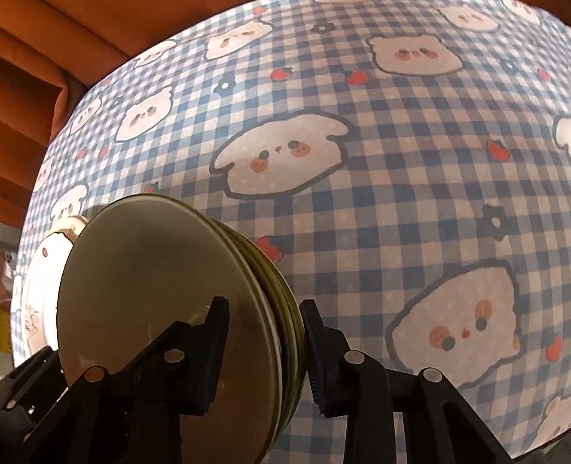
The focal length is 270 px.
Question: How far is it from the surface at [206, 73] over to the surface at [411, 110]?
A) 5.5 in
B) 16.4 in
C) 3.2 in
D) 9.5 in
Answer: D

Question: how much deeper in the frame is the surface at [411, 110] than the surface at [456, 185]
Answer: 1.0 in

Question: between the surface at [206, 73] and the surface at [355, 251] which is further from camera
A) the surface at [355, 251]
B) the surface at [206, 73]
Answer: B

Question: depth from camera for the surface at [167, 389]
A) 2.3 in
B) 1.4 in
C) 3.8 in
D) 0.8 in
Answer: A

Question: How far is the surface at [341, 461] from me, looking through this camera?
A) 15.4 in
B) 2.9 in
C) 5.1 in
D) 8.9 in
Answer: C

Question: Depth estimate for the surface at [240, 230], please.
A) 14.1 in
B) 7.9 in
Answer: B

